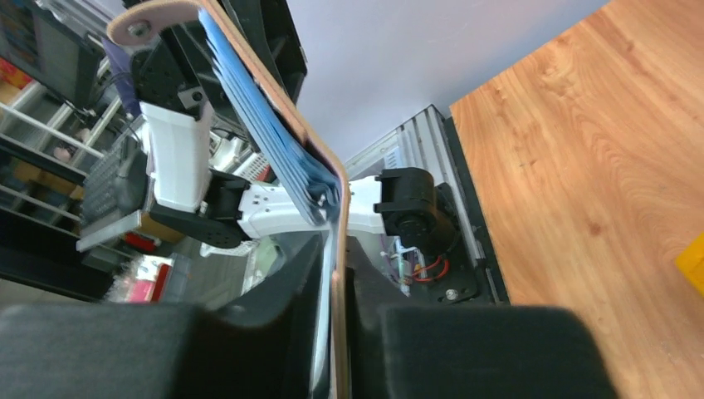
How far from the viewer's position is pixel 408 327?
3.3cm

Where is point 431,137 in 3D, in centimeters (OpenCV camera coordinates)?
(15.6, -11.3, 67.3)

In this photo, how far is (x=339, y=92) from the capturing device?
0.695 metres

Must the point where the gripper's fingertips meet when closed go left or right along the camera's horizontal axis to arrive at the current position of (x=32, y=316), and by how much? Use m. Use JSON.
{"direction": "left", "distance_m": 0.024}

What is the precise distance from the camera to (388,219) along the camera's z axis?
0.438m

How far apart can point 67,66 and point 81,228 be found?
14.45 inches

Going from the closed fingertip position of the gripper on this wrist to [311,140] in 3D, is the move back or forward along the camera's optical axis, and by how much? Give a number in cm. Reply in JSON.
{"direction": "back", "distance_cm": 5.1}

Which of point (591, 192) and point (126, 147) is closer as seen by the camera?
point (591, 192)

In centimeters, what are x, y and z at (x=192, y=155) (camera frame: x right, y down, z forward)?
(-16.8, -4.5, 38.1)

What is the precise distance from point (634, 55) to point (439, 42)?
281 mm

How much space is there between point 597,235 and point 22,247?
4.622m

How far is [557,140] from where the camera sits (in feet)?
1.600

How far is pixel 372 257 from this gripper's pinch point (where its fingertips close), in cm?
48.7

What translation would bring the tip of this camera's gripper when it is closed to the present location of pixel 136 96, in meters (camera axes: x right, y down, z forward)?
(-0.178, -0.107, 0.158)

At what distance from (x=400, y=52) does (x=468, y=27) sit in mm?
120

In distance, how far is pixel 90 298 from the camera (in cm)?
356.9

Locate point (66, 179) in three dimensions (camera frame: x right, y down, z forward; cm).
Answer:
(-293.4, -18.1, 367.7)

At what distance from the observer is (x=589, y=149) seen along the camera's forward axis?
450mm

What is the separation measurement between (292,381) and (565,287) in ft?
1.354

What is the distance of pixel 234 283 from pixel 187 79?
264.1cm

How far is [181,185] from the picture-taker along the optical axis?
0.421 meters

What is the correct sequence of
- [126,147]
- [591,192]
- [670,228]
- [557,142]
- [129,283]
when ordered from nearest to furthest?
1. [670,228]
2. [591,192]
3. [557,142]
4. [126,147]
5. [129,283]

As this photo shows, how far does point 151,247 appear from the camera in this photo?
4.350 meters

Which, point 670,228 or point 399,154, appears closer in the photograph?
point 670,228

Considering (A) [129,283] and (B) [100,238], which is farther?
(A) [129,283]

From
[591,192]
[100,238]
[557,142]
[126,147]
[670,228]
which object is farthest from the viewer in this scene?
[100,238]

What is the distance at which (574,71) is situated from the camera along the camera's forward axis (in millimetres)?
521
